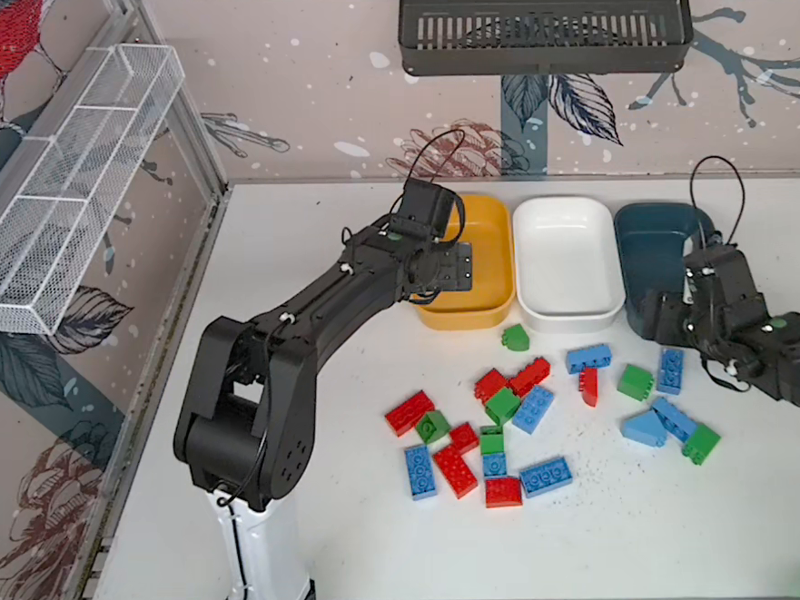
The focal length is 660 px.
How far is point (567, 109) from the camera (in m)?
1.175
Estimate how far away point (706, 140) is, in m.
1.223
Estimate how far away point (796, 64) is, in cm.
109.5
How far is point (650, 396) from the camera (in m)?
0.949
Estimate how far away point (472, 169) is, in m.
1.265
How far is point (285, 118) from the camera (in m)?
1.179
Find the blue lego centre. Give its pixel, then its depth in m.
(530, 415), 0.926 m
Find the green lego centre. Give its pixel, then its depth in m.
(503, 406), 0.917 m
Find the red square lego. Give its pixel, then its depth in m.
(492, 382), 0.953 m
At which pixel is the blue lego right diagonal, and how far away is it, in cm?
(678, 421), 90.3 cm
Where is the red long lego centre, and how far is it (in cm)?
(538, 371), 95.2 cm
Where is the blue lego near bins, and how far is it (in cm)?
(579, 359), 97.1 cm
